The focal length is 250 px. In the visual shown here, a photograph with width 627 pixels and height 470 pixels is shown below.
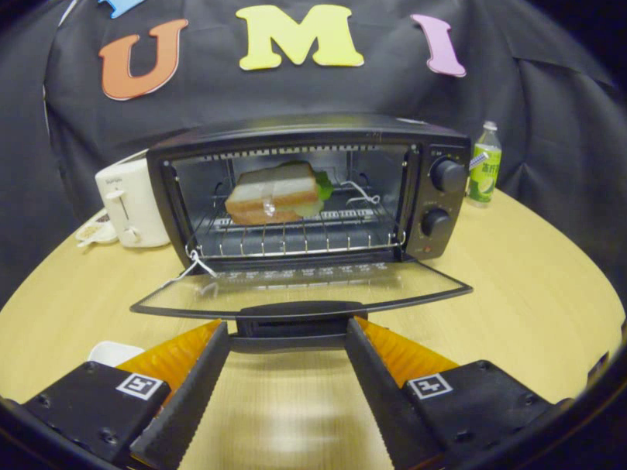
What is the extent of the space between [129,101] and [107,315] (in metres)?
0.682

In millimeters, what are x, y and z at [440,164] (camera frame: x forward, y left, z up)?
(211, -126, 77)

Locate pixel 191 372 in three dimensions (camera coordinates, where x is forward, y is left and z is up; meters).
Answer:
(0.082, 0.050, -0.069)

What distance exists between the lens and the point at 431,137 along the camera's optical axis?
0.199 m

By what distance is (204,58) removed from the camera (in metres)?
0.463

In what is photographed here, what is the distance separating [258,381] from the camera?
17.8 cm

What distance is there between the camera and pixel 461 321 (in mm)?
223

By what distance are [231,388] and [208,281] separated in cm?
17.3

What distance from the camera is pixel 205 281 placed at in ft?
0.986

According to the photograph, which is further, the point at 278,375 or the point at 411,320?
the point at 411,320

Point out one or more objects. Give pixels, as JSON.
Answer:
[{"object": "door handle", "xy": [296, 313]}]

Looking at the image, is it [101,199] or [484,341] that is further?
[101,199]

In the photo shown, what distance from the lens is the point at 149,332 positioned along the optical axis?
0.208 metres

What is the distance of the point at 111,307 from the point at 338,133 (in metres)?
0.350

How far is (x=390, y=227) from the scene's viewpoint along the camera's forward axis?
0.289 metres

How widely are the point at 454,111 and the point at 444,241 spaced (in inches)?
26.05

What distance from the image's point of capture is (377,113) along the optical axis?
0.610m

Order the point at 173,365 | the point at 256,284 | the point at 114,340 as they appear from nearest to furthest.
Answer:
1. the point at 173,365
2. the point at 114,340
3. the point at 256,284
